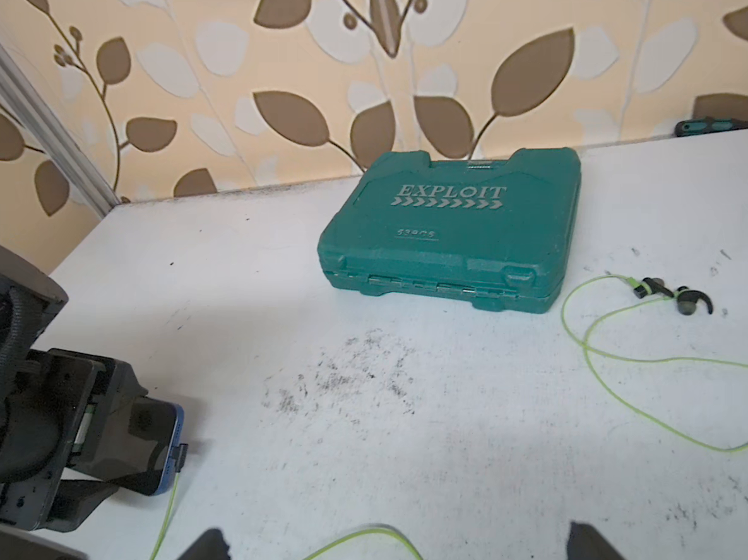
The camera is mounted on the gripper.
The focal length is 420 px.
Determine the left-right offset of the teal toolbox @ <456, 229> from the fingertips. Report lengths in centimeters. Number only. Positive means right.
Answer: +6.3
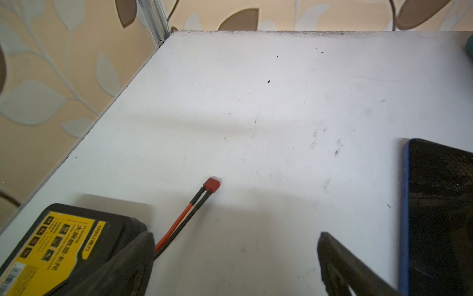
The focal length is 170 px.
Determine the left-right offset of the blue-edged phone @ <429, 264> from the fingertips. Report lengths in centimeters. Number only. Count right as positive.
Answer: +13.6
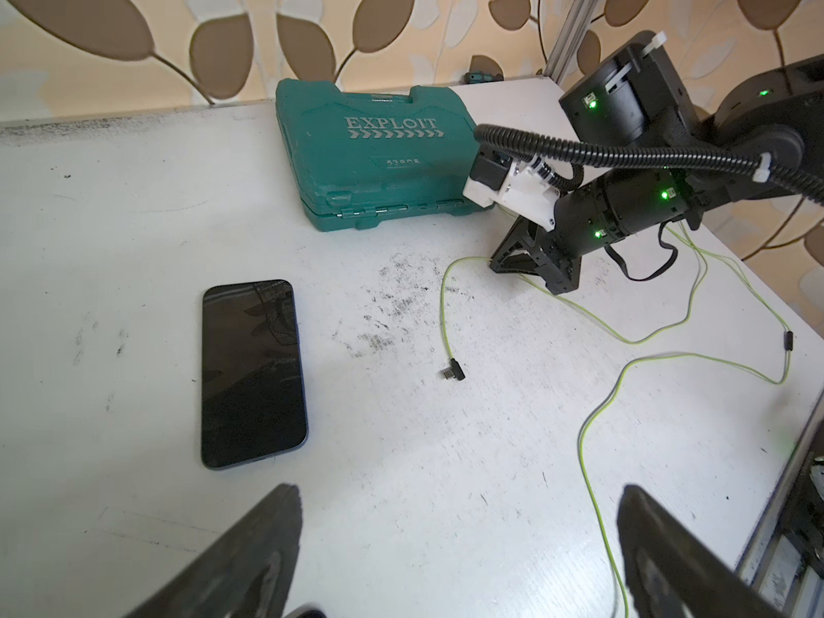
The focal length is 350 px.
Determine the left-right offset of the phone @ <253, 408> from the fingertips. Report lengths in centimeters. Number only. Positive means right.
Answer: -16.0
